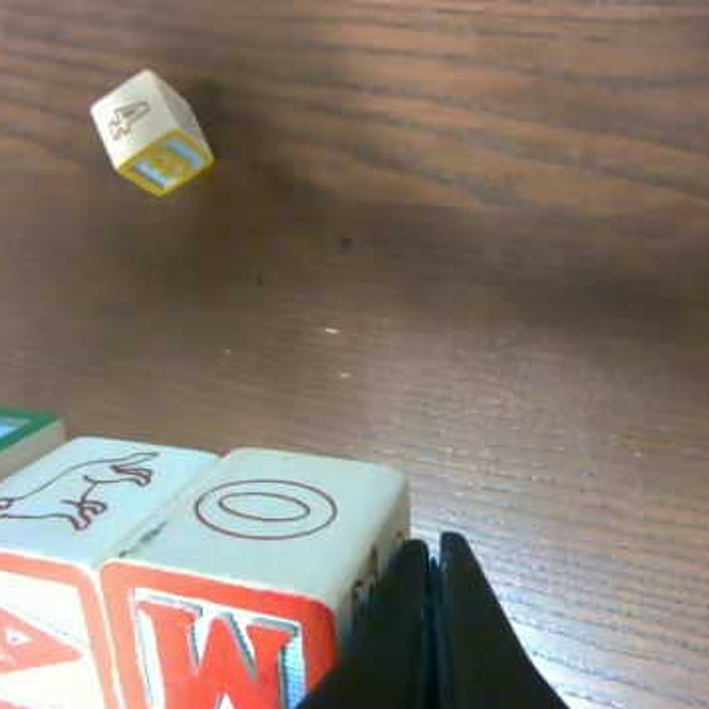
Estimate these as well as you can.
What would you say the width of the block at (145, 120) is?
Approximately 4 centimeters
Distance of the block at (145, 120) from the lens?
Approximately 24 centimeters
